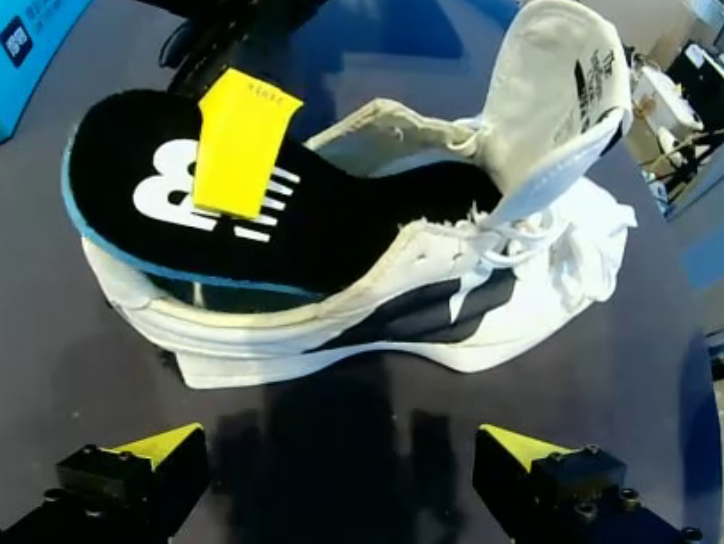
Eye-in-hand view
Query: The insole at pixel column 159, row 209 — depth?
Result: 0.088 metres
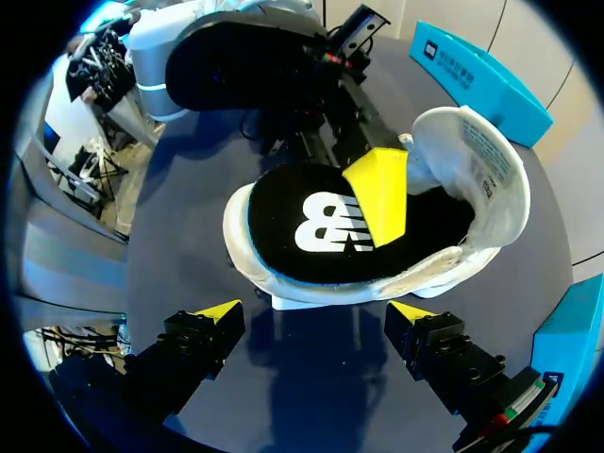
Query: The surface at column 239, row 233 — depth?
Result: 0.086 metres
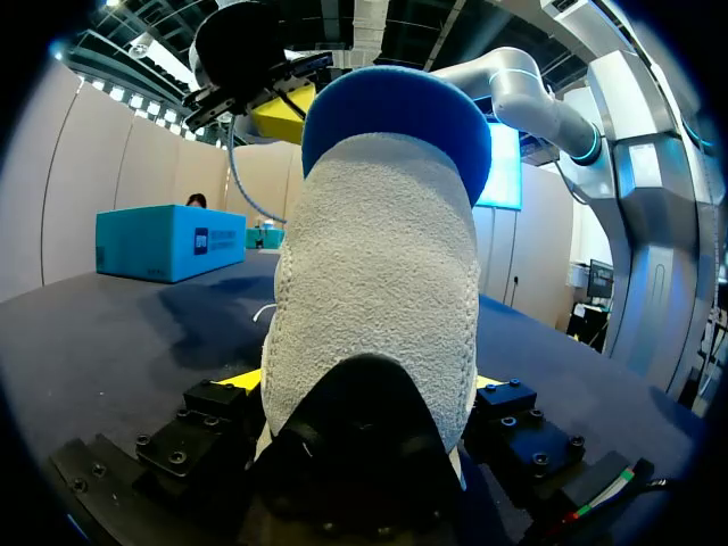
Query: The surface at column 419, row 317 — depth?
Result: 0.066 metres
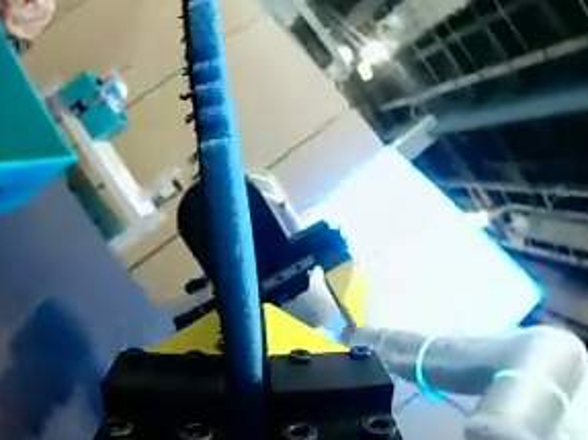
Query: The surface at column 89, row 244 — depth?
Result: 0.868 metres
